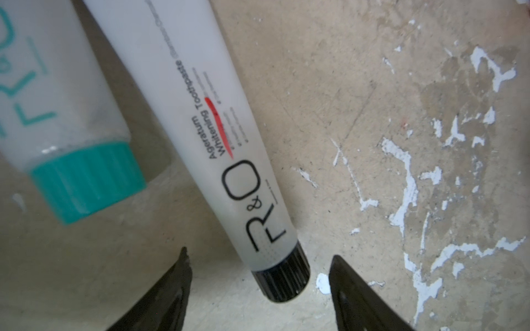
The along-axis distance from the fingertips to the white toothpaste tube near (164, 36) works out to 2.6 centimetres.
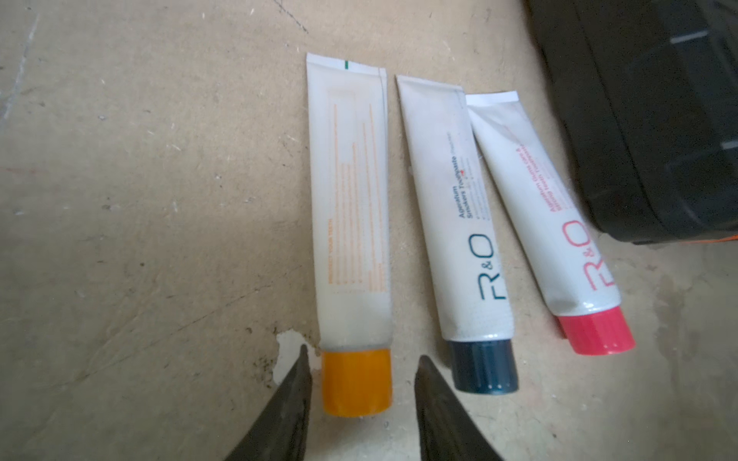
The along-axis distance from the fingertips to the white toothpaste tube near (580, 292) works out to 4.1 centimetres.
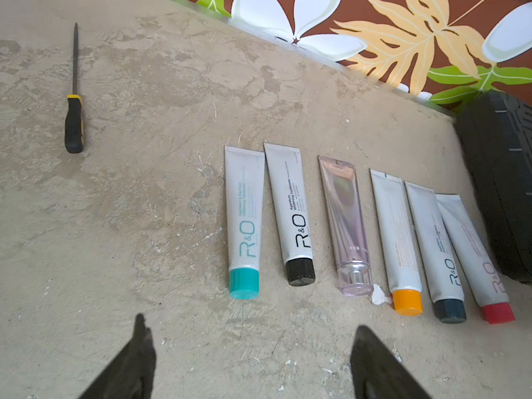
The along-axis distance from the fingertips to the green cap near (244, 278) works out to 13.8 centimetres.
